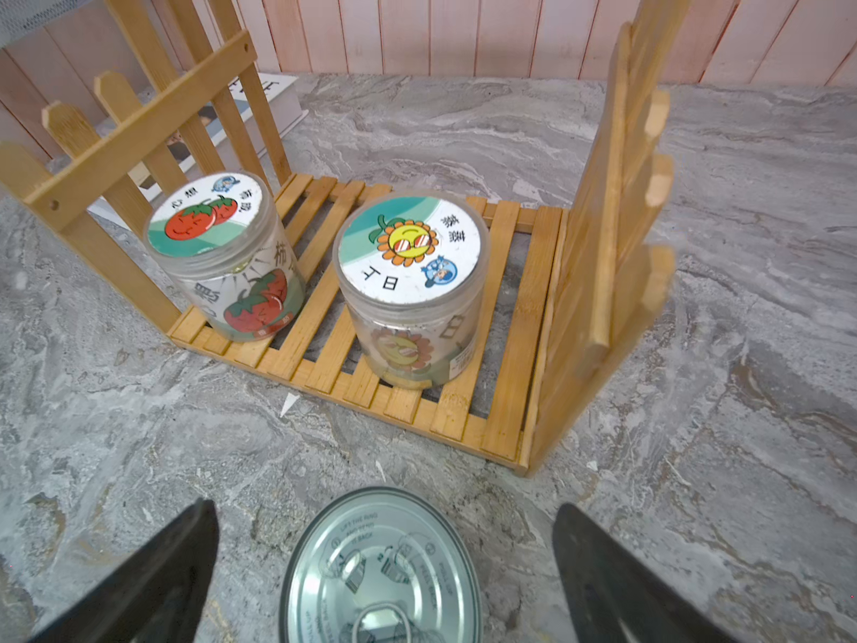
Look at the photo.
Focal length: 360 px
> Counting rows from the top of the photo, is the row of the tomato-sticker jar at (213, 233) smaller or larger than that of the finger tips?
smaller
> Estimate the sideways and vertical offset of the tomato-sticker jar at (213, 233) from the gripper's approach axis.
left by 10.5 cm, up by 3.3 cm
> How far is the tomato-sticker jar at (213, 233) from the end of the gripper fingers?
18.9 cm
